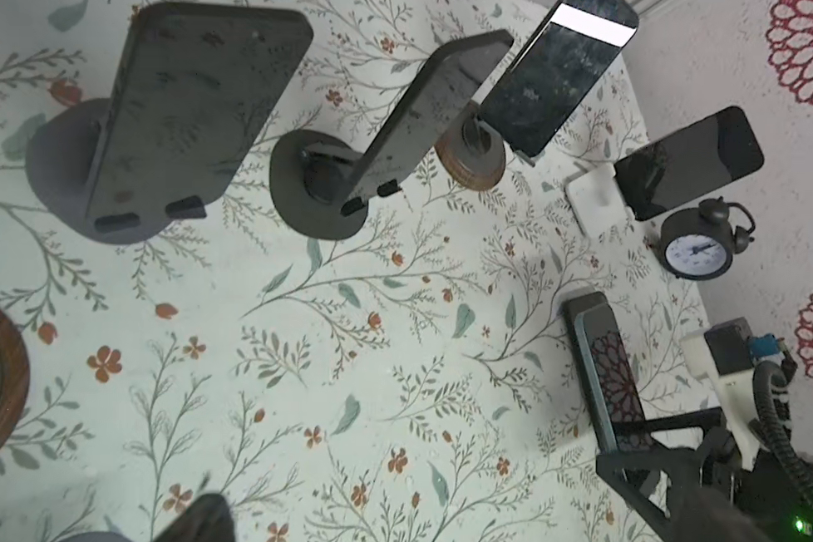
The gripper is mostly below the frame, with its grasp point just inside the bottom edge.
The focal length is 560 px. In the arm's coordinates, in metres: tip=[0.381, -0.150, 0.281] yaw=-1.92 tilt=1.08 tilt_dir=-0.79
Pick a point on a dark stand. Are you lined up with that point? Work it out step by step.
Dark stand: pixel (326, 161)
Where the gripper would land if it went straight down: (117, 509)
Gap right in the picture: about 0.085 m
Gap up in the picture: about 0.218 m
Picture right, in the arm's axes = (cos(yaw), sin(yaw)) = (cos(-1.92), sin(-1.92)) = (-0.342, -0.940)
Picture up, in the arm's axes = (-sin(yaw), cos(yaw)) = (0.940, -0.342)
Move = gap right * picture right + gap up * picture up = 0.085 * (-0.342, -0.940) + 0.218 * (0.940, -0.342) = (0.176, -0.154) m
New position = tip + move = (0.381, -0.150) + (0.176, -0.154) = (0.557, -0.304) m
Distance to move = sqrt(0.176^2 + (-0.154)^2) = 0.234 m
Lined up (within 0.02 m)? 0.234 >= 0.02, so no
